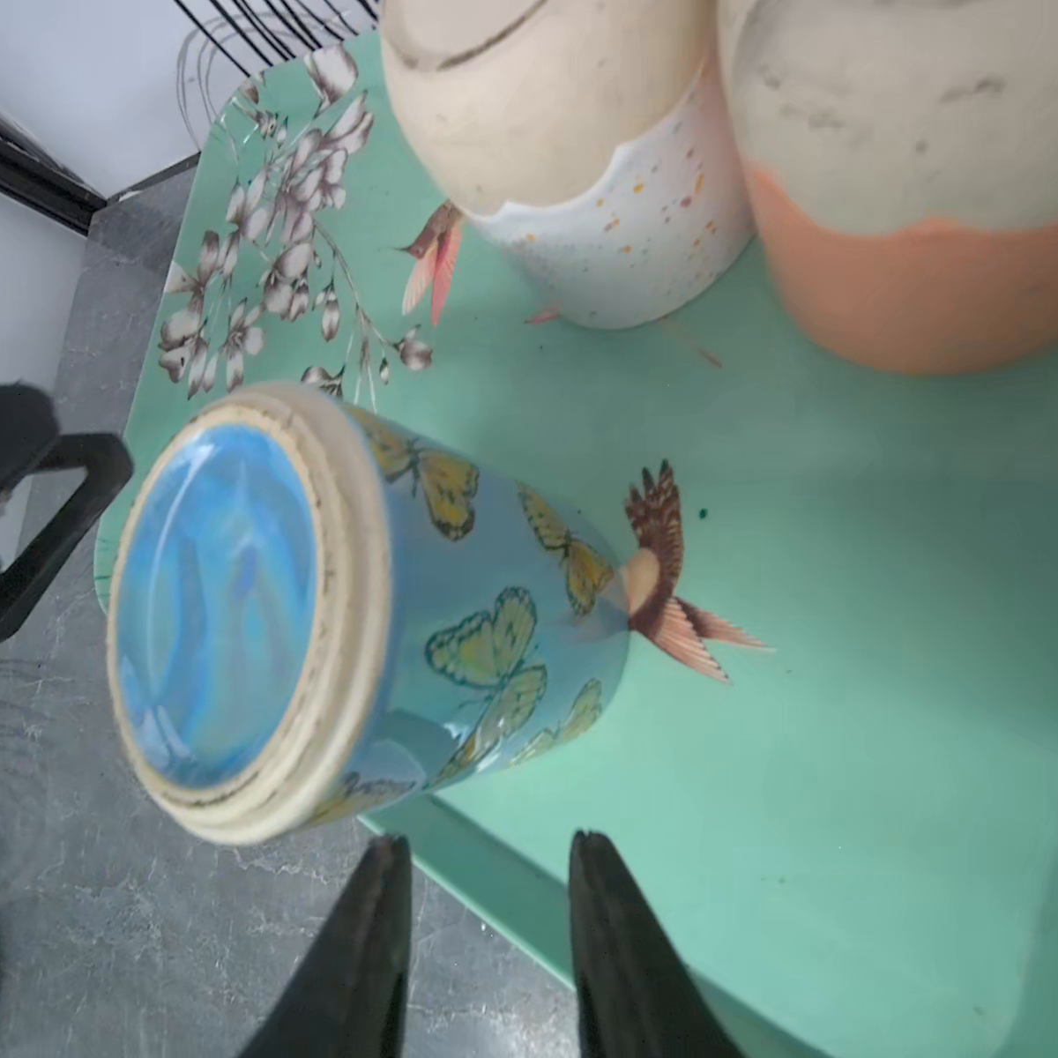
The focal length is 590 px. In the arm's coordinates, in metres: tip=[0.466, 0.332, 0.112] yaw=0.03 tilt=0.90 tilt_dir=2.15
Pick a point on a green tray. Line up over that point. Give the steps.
Green tray: pixel (891, 824)
Going straight down, the gripper lands at: (669, 794)
Error right in the image ≈ 0.053 m
Error up in the image ≈ -0.002 m
Image right, in the arm's axes = (cos(yaw), sin(yaw)) = (cos(0.03), sin(0.03)) = (1.000, 0.030)
Image up, in the arm's axes = (-sin(yaw), cos(yaw)) = (-0.030, 1.000)
Move = error right × image right + error up × image up = 0.053 × (1.000, 0.030) + (-0.002) × (-0.030, 1.000) = (0.053, 0.000) m
Target = tip + move = (0.466, 0.332) + (0.053, 0.000) = (0.519, 0.332) m
Distance to move = √(0.053² + 0.000²) = 0.053 m
Lined up before moving (within 0.02 m)? 0.053 ≥ 0.02, so no
